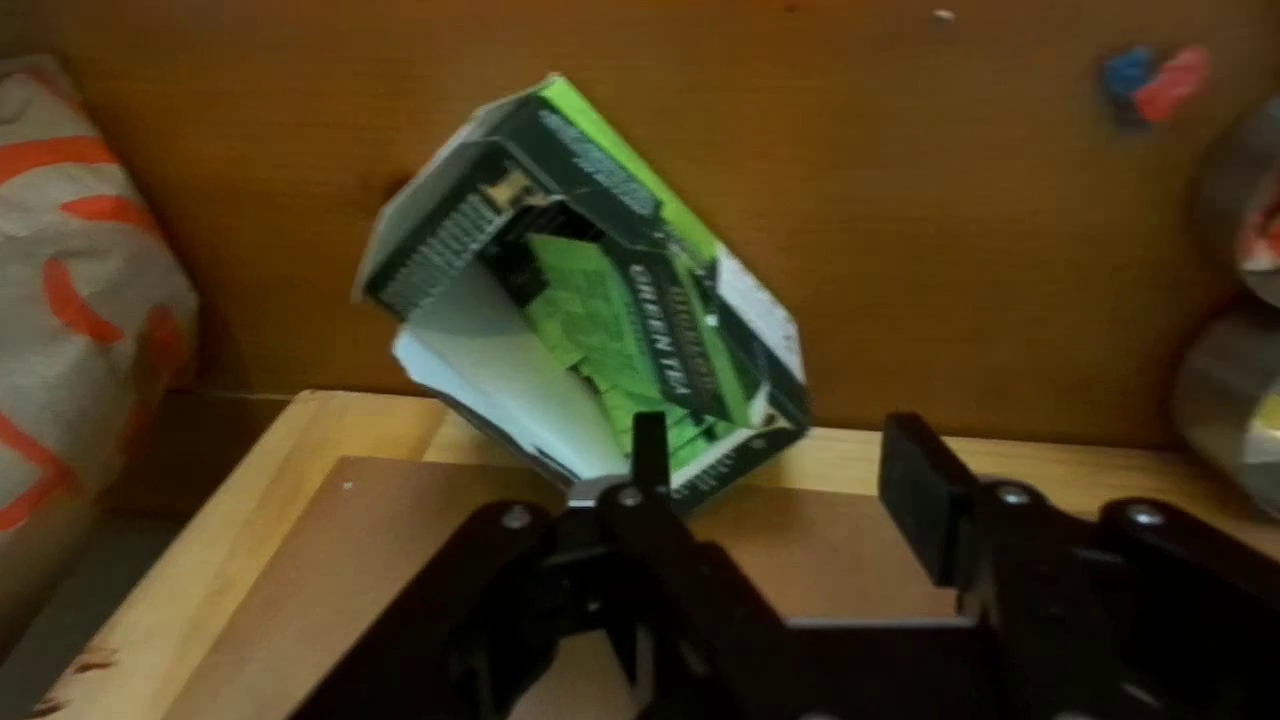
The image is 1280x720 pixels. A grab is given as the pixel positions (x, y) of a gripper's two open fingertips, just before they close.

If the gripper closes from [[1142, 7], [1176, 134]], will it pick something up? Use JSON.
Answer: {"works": true}

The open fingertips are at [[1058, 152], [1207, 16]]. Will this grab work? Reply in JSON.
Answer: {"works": false, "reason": "slips"}

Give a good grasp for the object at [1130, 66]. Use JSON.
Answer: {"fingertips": [[1140, 13], [1150, 145]]}

